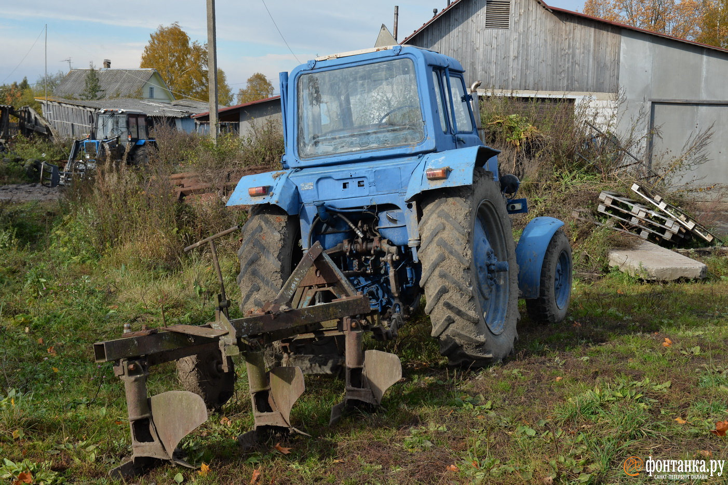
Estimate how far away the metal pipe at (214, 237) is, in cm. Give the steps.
Endpoints: (183, 250), (239, 226)
True size ~ 37.7 cm
Size in the image = sqrt((239 - 183)**2 + (250 - 226)**2) = 61 px
Focal length ~ 610 px
Distance from the camera = focal length * true size / size in the image = 610 * 37.7 / 61 = 377.0 cm
